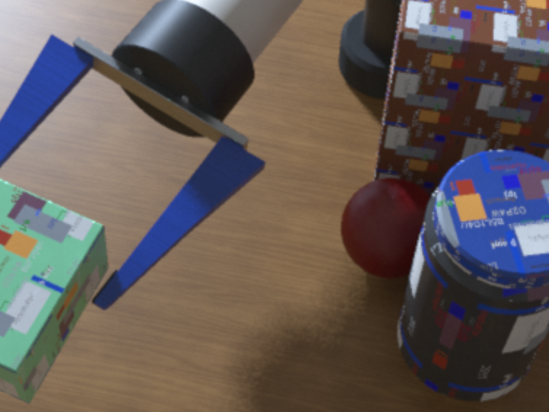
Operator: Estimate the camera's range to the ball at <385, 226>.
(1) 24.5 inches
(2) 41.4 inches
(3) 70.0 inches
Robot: (1) 24.5 inches
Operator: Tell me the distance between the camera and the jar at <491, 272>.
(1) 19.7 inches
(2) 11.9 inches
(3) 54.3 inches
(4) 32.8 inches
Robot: (1) 19.7 inches
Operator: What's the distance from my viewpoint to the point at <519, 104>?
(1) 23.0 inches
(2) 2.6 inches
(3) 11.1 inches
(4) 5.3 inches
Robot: (1) 23.0 inches
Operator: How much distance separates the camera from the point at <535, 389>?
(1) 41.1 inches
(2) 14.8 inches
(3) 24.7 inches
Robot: (3) 24.7 inches
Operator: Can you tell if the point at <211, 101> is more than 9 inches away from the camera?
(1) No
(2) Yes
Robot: (2) Yes
